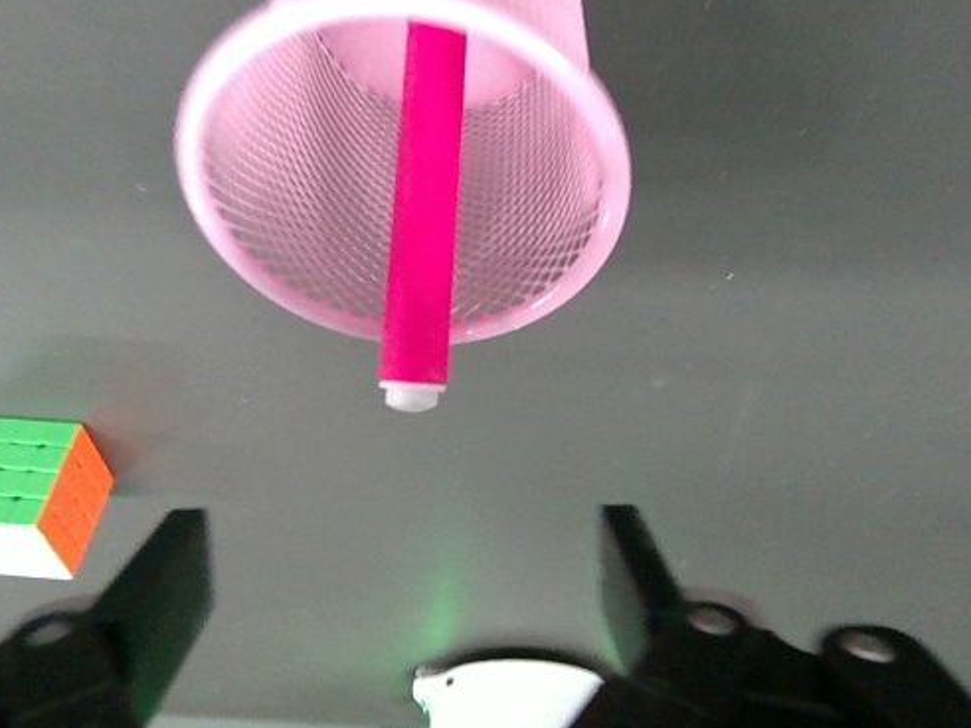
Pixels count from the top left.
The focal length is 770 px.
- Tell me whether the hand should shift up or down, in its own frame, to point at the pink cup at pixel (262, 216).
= up
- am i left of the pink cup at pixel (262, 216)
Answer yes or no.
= no
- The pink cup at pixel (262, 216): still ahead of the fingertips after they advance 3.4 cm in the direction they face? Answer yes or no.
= no
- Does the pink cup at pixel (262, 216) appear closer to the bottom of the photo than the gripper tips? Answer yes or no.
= no
